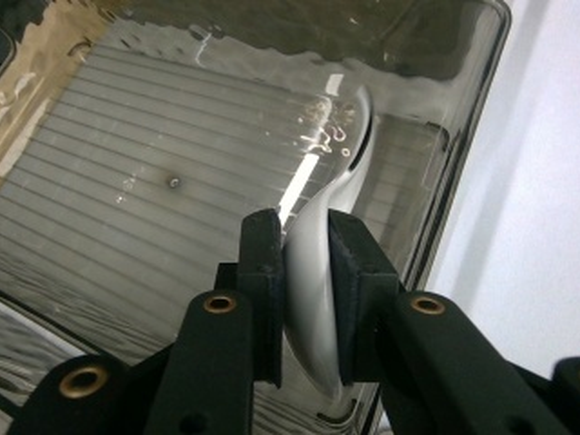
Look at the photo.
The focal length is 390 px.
What distance is the spot at [116, 125] from the camera at in millimetres?
236
What depth does the camera see the white plastic spoon at [325, 272] at in millimetres?
92
How much distance separates the camera from the spot at [238, 109] in millimetres?
223
Next: the spot at [499, 283] or the spot at [557, 26], which is closer to the camera?
spot at [499, 283]
The spot at [144, 26] is how far from the camera in millimetres?
252
What distance is the spot at [196, 64] from the camera at in millimetres?
238
